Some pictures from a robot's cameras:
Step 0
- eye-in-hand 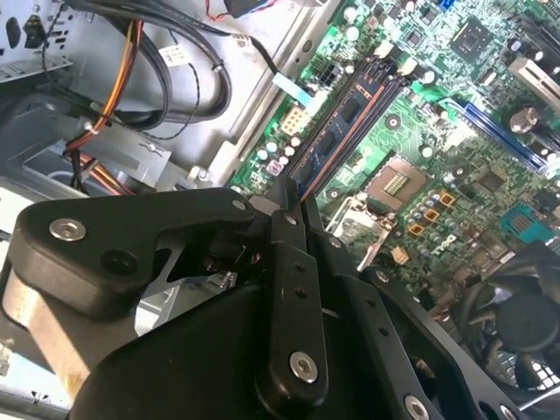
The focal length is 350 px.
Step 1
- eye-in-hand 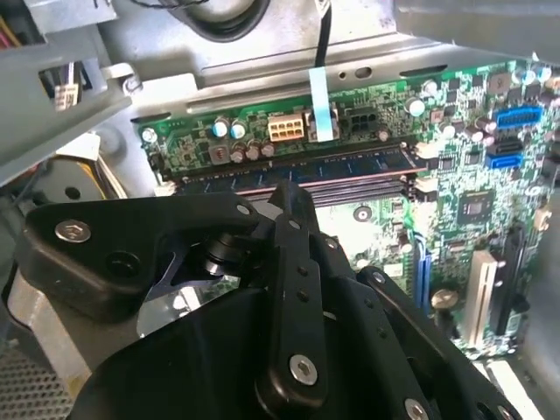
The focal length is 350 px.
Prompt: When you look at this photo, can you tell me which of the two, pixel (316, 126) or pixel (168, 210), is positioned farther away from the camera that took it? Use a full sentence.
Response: Comparing pixel (168, 210) and pixel (316, 126), the more distant object is pixel (316, 126).

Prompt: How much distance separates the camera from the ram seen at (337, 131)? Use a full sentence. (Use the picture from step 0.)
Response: The picture puts the ram seen at (337, 131) at a depth of 10.4in.

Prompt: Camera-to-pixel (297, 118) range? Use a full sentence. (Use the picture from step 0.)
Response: Measured from the camera, pixel (297, 118) is 10.0in away.

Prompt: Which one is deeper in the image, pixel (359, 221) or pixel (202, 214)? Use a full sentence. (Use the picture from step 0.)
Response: When pixel (202, 214) and pixel (359, 221) are compared by camera distance, the farther is pixel (359, 221).

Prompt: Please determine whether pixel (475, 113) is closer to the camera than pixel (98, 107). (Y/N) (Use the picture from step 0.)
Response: N

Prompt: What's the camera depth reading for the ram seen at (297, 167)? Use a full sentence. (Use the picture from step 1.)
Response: Looking through the camera, the ram seen at (297, 167) is about 7.5in away.

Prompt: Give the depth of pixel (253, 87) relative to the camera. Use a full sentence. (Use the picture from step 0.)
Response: The range from the camera to pixel (253, 87) is 10.5in.

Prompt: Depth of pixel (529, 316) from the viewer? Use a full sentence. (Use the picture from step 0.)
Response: The depth of pixel (529, 316) is 9.4in.

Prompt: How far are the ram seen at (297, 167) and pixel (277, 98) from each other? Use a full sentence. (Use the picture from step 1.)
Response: The straight-line distance between the ram seen at (297, 167) and pixel (277, 98) is 1.6in.

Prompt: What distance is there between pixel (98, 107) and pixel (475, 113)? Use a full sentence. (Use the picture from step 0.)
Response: Between pixel (98, 107) and pixel (475, 113), the distance is 10.5in.

